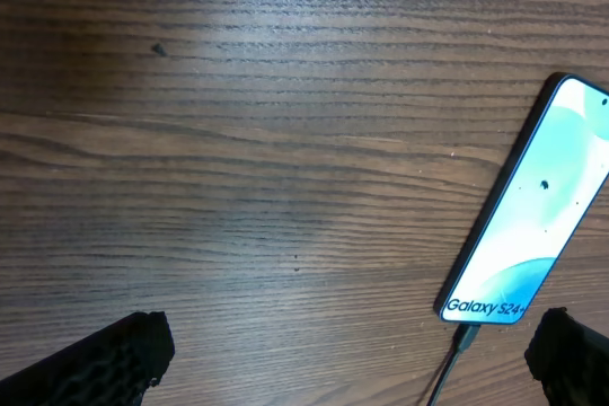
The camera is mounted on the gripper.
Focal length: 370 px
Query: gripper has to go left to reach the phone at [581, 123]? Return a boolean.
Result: False
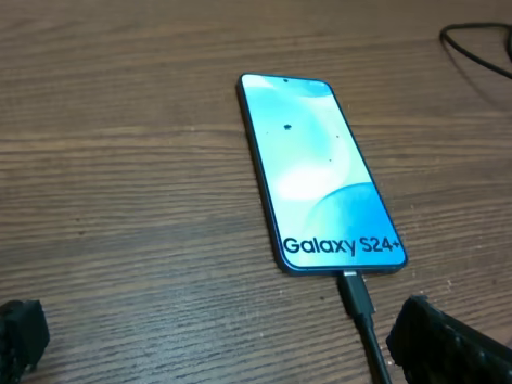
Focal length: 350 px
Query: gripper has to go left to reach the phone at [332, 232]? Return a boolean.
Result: False
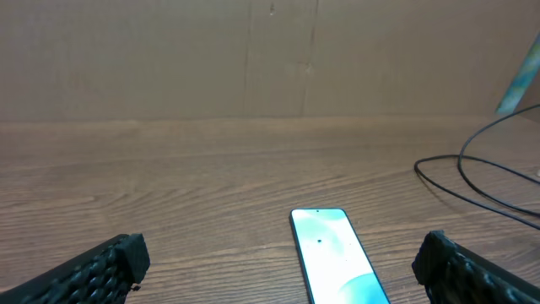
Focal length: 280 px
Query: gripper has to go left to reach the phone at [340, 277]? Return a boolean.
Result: False
